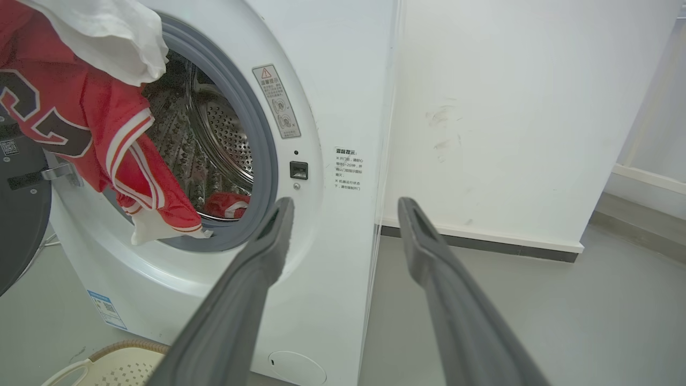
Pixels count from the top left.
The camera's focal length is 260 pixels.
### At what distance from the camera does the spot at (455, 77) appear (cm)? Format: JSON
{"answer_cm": 75.8}

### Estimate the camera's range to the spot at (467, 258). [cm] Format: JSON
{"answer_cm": 90.7}

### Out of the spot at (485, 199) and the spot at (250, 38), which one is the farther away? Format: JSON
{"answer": "spot at (485, 199)"}

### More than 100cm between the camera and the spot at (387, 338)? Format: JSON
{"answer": false}

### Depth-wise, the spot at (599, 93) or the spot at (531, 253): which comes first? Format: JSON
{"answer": "spot at (599, 93)"}

